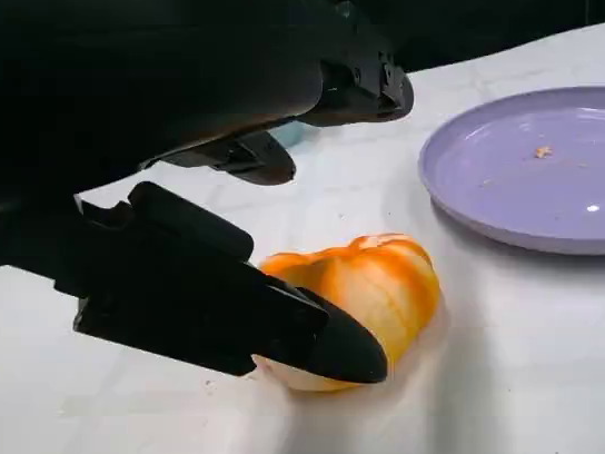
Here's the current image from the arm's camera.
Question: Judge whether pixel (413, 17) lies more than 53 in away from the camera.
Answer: nope

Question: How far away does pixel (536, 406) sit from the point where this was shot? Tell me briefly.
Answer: 6.9 in, roughly.

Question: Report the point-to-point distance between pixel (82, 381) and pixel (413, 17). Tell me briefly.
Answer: It's about 30.4 in.

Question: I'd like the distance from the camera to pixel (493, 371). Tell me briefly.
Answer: Roughly 7.6 in from the viewpoint.

